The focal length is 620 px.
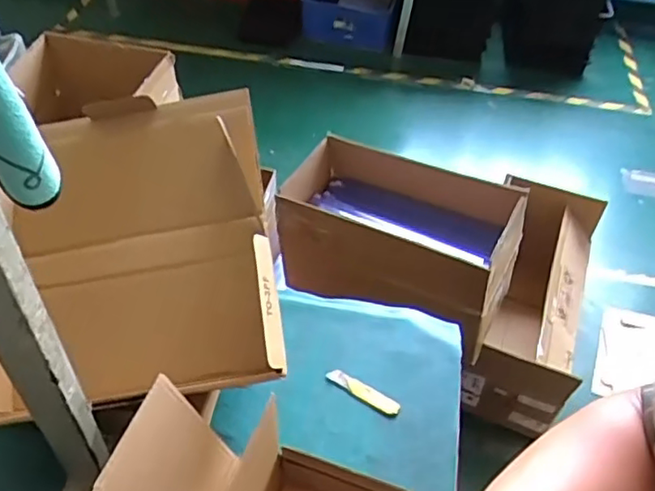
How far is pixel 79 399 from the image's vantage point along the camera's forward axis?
604 millimetres

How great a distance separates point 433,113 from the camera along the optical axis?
8.781ft

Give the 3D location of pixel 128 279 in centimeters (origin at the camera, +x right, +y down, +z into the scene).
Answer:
(-23.8, 4.0, 73.8)

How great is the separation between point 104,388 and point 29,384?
0.179 metres

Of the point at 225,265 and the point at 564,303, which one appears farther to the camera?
the point at 564,303

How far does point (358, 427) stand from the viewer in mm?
802

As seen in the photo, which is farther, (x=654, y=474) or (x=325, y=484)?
(x=325, y=484)

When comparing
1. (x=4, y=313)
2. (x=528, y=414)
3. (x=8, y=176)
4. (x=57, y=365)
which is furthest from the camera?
(x=528, y=414)

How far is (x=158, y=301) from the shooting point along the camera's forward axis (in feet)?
2.454

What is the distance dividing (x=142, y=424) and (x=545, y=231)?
5.033 ft

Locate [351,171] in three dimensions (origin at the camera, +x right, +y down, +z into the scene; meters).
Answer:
(0.057, -0.178, 1.479)

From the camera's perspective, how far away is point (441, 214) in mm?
1444

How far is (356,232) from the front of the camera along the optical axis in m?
1.267

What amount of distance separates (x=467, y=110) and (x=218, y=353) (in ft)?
7.296

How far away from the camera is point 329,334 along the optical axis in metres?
0.898

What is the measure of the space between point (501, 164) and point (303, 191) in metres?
1.546

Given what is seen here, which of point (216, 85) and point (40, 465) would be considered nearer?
point (40, 465)

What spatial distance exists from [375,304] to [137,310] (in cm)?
36.5

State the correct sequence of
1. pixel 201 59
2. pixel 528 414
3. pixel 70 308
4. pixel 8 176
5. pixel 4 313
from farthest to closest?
pixel 201 59, pixel 528 414, pixel 70 308, pixel 4 313, pixel 8 176

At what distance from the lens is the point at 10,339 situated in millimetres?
515

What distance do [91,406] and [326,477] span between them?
0.265 metres

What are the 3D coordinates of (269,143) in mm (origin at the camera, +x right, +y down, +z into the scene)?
(-222, -389, 2359)

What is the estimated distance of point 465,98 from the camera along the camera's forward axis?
9.090 ft
